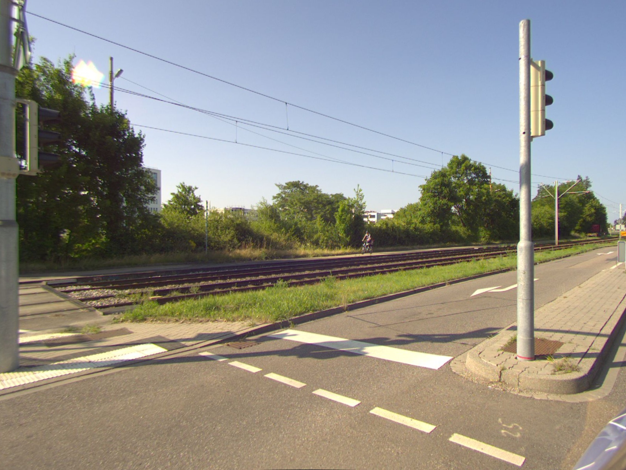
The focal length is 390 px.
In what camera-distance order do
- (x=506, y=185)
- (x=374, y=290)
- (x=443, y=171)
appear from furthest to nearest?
(x=506, y=185), (x=443, y=171), (x=374, y=290)

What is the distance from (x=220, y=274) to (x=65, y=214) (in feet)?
30.5

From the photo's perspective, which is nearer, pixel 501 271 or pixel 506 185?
pixel 501 271

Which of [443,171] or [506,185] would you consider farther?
[506,185]

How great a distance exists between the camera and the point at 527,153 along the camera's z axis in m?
4.20

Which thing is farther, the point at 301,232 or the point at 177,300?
the point at 301,232

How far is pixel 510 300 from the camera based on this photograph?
27.4 feet

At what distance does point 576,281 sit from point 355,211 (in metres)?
24.5

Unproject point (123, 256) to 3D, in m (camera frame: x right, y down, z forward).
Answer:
(-10.53, 1.16, 21.52)

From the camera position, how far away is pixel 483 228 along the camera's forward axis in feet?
192

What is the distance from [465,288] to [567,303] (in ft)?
11.3

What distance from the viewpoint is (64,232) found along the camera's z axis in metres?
20.3

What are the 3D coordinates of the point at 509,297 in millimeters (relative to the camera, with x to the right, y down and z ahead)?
(4406, 1343, 8771)

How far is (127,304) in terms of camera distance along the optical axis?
9.46 m

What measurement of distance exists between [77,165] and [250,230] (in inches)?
482

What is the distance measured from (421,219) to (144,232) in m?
32.9

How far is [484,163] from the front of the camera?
51.5 metres

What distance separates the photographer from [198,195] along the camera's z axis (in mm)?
43992

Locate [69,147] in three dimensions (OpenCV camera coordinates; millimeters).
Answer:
(-12265, -4241, 19444)

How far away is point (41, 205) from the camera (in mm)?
18604

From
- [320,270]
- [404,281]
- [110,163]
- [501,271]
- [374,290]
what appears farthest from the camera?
[110,163]

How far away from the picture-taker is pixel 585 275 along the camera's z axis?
12882 millimetres

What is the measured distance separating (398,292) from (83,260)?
1772cm
